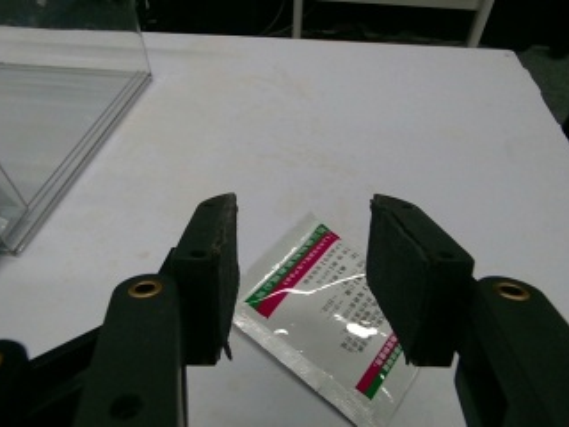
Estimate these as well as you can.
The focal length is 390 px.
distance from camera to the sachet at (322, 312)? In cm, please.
17.5 centimetres
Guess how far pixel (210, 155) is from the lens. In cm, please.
24.9 centimetres
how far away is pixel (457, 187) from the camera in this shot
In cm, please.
23.1 centimetres
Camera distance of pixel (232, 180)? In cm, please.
23.3 centimetres
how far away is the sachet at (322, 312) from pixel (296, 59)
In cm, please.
24.5 centimetres
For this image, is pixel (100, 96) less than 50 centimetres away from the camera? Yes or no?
Yes
